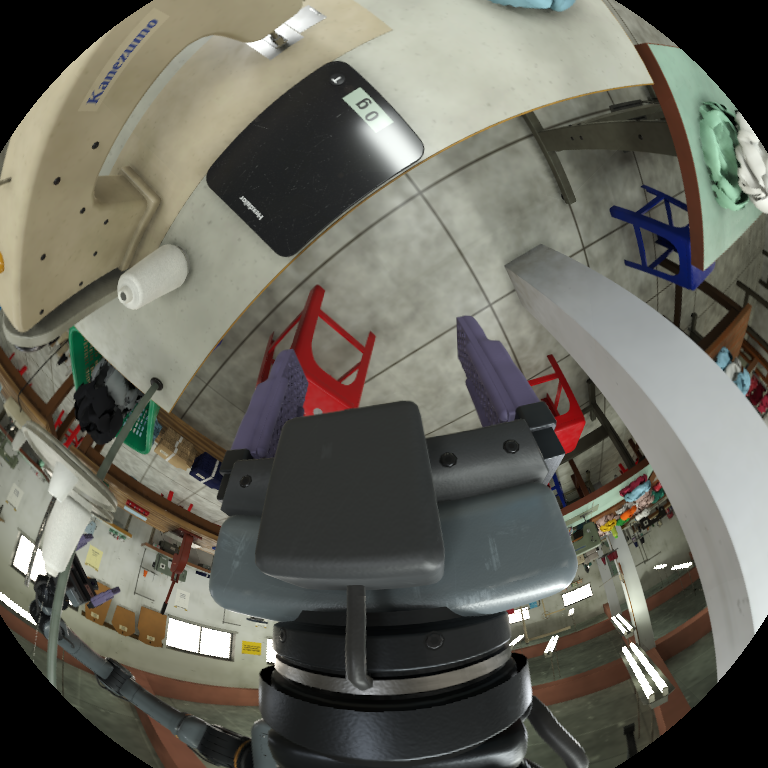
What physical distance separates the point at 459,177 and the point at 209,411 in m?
1.890

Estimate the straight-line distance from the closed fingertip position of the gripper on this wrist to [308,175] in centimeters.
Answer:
23.9

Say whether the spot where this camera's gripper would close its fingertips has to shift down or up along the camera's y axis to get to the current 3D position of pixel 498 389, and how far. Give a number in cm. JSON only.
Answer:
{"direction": "down", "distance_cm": 2.1}

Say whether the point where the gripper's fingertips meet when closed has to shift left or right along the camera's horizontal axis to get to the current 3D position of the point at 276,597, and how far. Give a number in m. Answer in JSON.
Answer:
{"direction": "left", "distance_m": 0.020}

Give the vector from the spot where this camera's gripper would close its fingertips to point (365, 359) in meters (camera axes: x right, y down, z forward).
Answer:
(-0.070, -0.079, 0.915)

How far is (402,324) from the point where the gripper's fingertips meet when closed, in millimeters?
1095

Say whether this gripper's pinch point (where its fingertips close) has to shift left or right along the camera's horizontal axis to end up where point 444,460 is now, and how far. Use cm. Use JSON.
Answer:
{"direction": "right", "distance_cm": 2.0}

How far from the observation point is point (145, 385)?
426 mm

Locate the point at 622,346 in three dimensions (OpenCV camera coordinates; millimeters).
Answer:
(596, -94, 485)

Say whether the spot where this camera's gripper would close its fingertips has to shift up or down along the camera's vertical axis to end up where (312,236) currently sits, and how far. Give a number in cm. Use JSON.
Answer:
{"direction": "up", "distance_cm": 15.5}

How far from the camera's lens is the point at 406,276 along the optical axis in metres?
1.069

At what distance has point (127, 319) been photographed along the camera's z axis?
326 mm

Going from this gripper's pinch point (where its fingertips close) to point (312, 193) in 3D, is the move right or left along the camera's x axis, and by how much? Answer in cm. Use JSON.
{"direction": "left", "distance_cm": 7.7}

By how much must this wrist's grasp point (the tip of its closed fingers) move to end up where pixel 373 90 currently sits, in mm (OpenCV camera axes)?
(-7, -296, 8)

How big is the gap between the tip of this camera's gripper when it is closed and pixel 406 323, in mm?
1095

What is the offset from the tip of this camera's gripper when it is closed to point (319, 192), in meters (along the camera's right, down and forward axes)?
(-0.068, -0.196, 0.088)

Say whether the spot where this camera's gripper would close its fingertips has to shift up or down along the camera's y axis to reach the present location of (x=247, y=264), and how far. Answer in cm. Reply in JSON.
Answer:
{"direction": "up", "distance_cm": 14.2}

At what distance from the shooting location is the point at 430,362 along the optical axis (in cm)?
136.5

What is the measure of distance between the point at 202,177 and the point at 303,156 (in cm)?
14.3

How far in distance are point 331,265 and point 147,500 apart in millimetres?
1408
